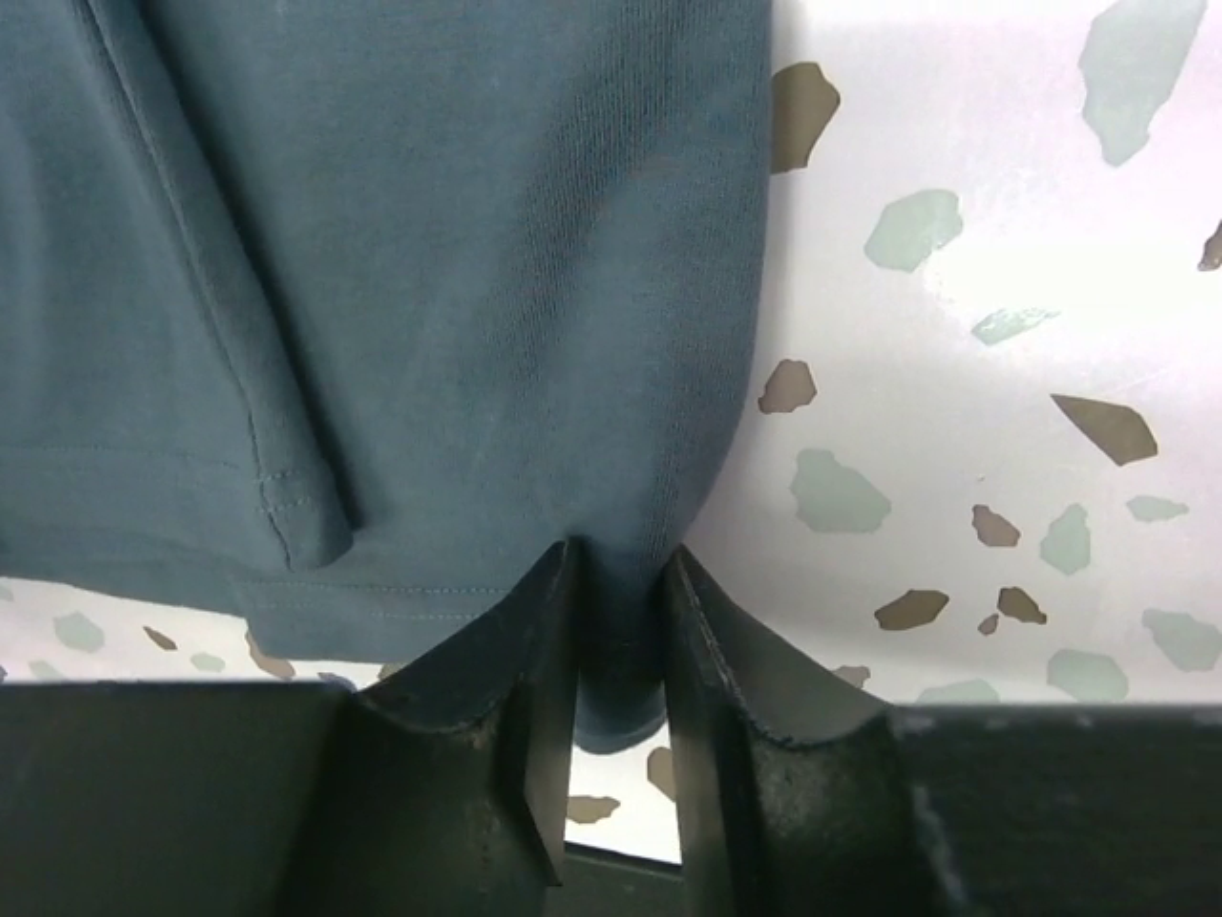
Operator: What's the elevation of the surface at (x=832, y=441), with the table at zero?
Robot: Relative to the table, the height of the surface at (x=832, y=441) is 0.0cm.
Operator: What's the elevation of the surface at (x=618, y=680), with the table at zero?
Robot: Relative to the table, the height of the surface at (x=618, y=680) is 1.9cm.
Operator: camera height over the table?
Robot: The camera is 12.2cm above the table.
